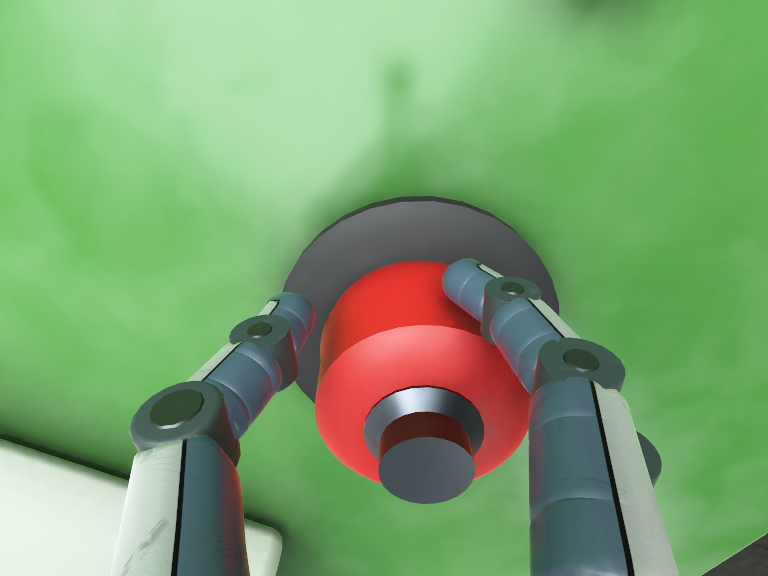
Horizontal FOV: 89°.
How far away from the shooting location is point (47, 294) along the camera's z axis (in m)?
0.167

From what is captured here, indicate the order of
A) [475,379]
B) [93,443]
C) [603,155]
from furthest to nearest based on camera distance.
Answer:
[93,443] → [603,155] → [475,379]

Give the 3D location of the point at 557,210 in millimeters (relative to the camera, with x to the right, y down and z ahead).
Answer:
(64, -29, 145)

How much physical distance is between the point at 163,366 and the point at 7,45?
13.0cm

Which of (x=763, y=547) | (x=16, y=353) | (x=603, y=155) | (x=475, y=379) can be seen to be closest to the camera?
(x=475, y=379)

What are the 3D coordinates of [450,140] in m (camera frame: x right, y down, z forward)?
(0.023, -0.051, 0.135)

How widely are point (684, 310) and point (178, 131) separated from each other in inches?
8.18

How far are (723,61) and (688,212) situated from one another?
0.048 metres

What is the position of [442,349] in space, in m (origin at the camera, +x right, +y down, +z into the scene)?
(0.016, 0.017, 0.107)

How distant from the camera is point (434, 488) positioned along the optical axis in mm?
108

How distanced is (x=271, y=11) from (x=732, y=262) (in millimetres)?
189

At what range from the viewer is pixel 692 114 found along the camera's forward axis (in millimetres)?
129

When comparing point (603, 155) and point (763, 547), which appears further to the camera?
point (763, 547)

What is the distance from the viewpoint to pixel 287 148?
0.138 m

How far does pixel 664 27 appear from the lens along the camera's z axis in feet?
0.390

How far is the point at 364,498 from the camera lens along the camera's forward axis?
0.719ft

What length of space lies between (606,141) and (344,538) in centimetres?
24.8

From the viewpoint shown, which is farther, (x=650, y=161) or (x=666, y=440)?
(x=666, y=440)

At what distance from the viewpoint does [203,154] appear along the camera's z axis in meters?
0.140

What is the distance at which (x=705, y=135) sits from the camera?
0.132 meters

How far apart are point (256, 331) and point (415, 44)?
0.100m

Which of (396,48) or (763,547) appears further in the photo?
(763,547)

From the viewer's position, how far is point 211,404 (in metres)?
0.078
